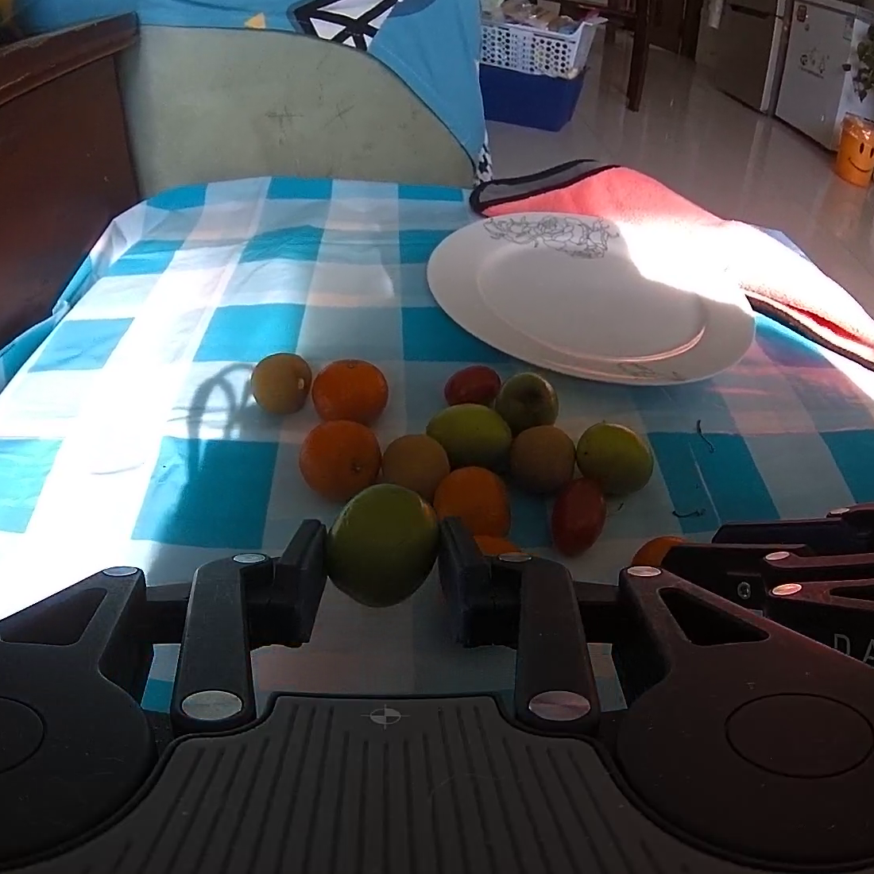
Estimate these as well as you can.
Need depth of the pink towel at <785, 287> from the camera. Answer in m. About 0.33 metres.
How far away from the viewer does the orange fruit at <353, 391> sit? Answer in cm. It's 26 centimetres away.
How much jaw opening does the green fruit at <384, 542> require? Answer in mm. My estimate is 26 millimetres.
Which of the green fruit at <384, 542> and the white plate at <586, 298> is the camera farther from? the white plate
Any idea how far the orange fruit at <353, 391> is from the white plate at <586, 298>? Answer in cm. Best guess: 17 centimetres.
